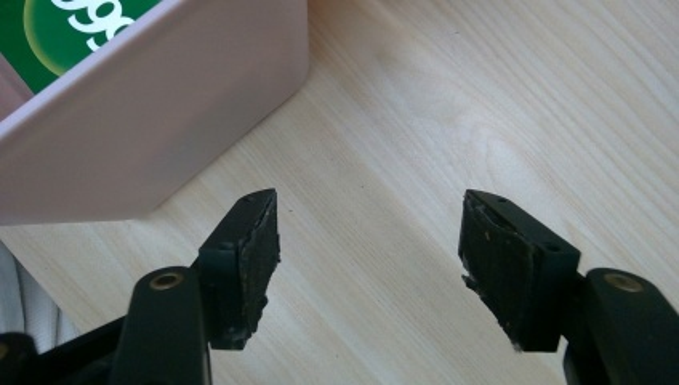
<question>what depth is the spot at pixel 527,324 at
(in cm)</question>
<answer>~7.1 cm</answer>
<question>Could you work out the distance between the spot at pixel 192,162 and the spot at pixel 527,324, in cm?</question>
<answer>~16.6 cm</answer>
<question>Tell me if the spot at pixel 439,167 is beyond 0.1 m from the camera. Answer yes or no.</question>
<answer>Yes</answer>
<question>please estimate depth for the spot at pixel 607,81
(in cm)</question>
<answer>~22.3 cm</answer>
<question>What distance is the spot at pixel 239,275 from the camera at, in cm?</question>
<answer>~6.9 cm</answer>
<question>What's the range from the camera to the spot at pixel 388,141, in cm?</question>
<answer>~21.3 cm</answer>
